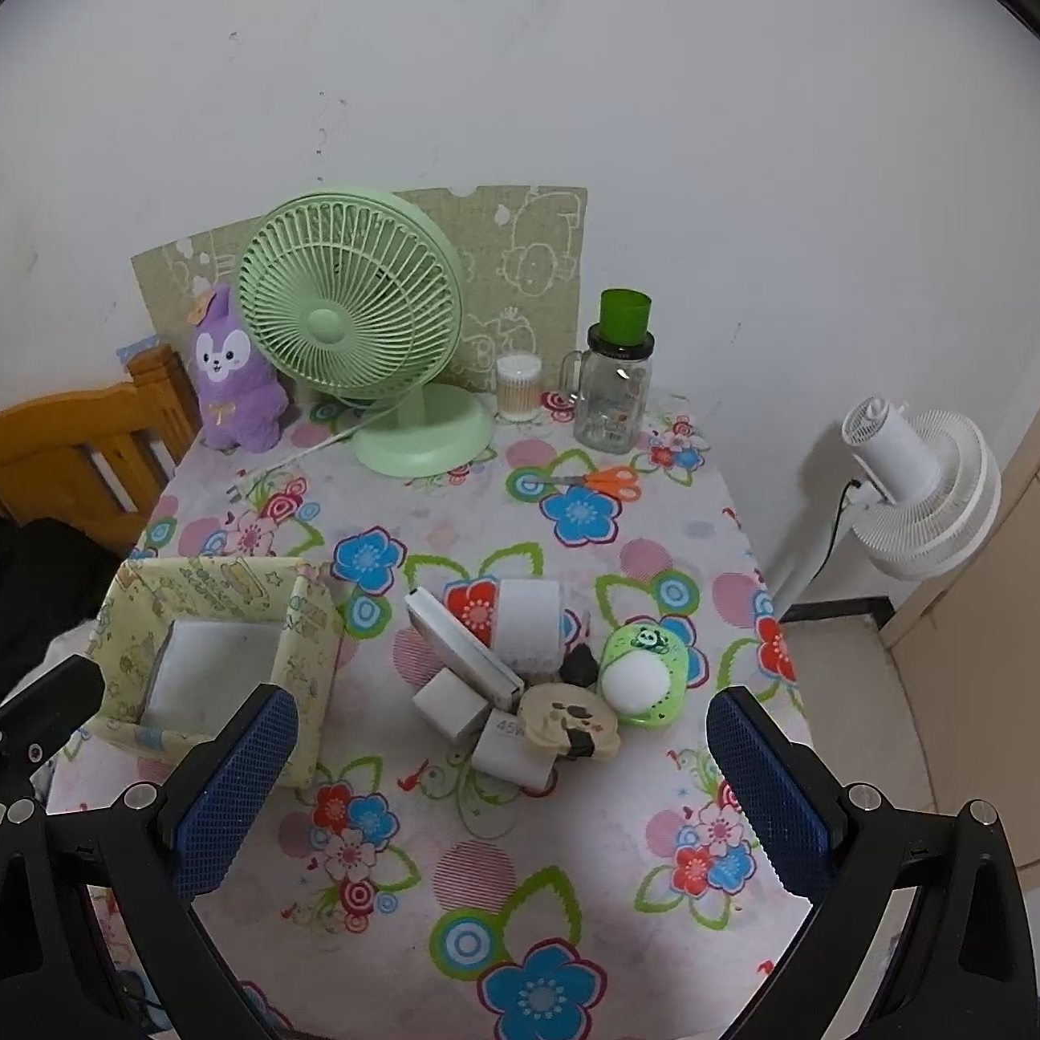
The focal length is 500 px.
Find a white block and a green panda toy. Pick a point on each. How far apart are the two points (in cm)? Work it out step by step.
White block: at (448, 704), depth ≈ 35.5 cm
Green panda toy: at (645, 660), depth ≈ 36.9 cm
Difference in the image plane ≈ 15.4 cm
Depth difference = 36.9 - 35.5 = 1.4 cm
Total distance = sqrt(difference in the image plane^2 + depth difference^2) = sqrt(15.4^2 + 1.4^2) = 15.5 cm
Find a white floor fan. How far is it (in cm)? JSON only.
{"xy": [907, 516], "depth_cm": 54.3}
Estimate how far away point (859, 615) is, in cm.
121.5
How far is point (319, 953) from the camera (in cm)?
24.7
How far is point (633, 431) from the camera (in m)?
0.537
